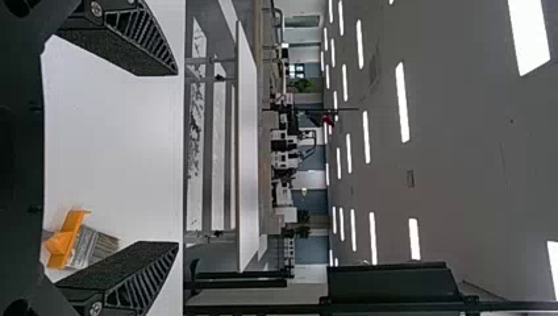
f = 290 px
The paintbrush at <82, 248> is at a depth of 32cm.
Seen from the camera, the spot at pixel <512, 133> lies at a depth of 225cm.
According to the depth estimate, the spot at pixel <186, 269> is 248cm from the camera.
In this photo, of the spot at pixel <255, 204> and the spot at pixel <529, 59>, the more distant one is the spot at pixel <529, 59>.
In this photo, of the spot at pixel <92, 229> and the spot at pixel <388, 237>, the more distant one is the spot at pixel <388, 237>.
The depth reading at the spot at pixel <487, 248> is 259cm.
